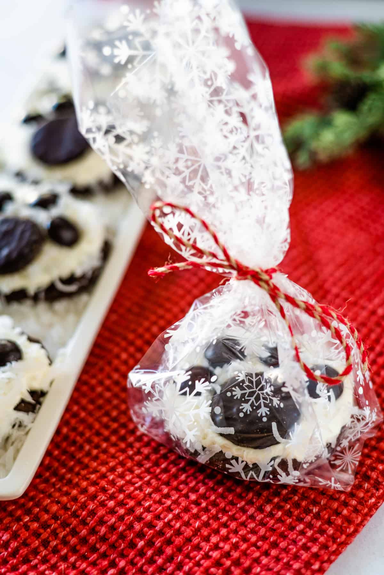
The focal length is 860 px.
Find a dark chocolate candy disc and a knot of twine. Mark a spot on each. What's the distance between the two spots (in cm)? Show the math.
Dark chocolate candy disc: at (253, 411), depth: about 36.2 cm
Knot of twine: at (265, 286), depth: about 37.0 cm
Offset in the image plane: about 5.4 cm
Depth offset = 37.0 - 36.2 = 0.8 cm
Straight-line distance = sqrt(offset in the image plane^2 + depth offset^2) = sqrt(5.4^2 + 0.8^2) = 5.5 cm
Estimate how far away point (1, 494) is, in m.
0.373
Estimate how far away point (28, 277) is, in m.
0.445
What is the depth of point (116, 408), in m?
0.421
